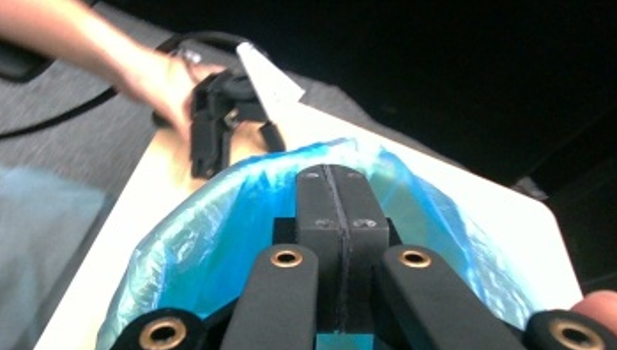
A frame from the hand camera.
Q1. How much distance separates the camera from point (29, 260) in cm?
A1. 37.3 centimeters.

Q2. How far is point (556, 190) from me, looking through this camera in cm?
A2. 147.0 centimeters.

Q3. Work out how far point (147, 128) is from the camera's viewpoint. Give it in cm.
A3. 122.4 centimeters.

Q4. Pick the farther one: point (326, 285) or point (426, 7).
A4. Point (426, 7).

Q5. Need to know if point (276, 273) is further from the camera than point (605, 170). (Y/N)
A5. N.

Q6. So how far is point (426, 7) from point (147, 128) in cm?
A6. 92.4 centimeters.

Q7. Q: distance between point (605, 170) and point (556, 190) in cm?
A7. 19.8 centimeters.

